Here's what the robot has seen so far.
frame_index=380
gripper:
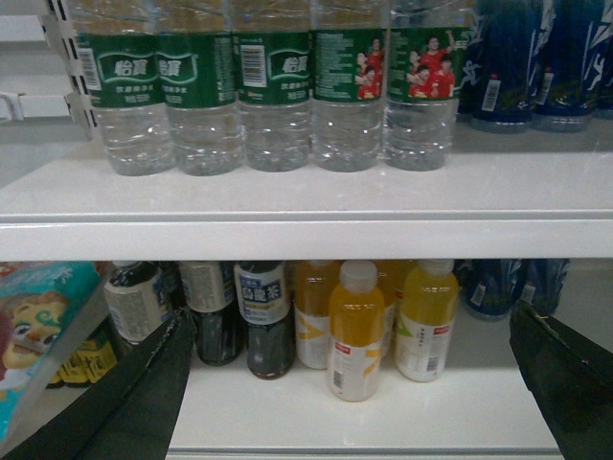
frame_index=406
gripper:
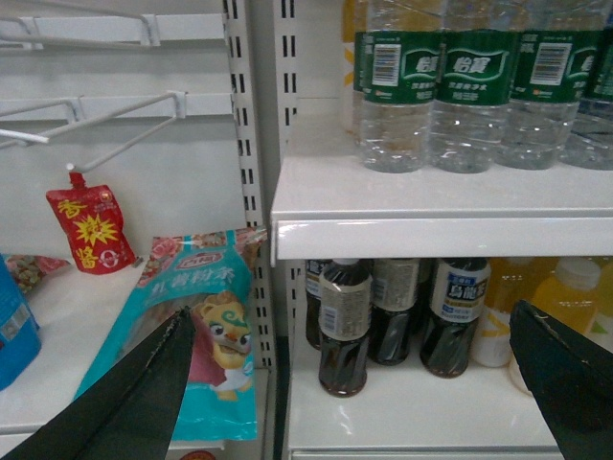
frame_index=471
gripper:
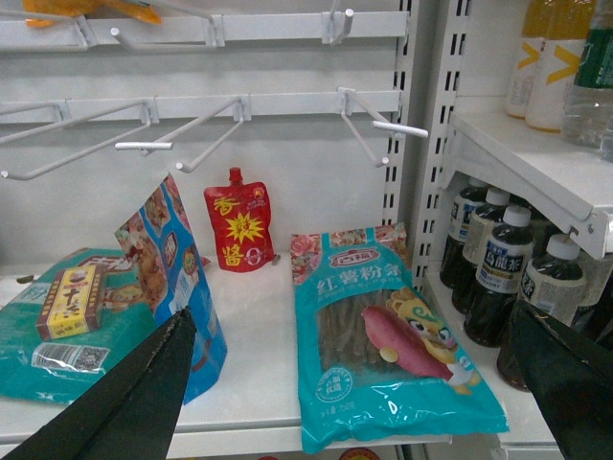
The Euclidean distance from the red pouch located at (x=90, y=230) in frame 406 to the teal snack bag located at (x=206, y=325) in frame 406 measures 30 cm.
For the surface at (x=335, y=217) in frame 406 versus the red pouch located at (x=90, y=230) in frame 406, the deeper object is the red pouch located at (x=90, y=230) in frame 406.
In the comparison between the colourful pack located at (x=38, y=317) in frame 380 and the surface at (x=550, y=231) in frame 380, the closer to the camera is the surface at (x=550, y=231) in frame 380.
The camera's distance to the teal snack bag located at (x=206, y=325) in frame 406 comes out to 47 cm.
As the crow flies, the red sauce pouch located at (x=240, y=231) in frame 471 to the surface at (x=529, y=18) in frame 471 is 50 cm.
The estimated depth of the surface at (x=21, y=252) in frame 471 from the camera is 68 cm.
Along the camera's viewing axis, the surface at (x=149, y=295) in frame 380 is 43 cm out.
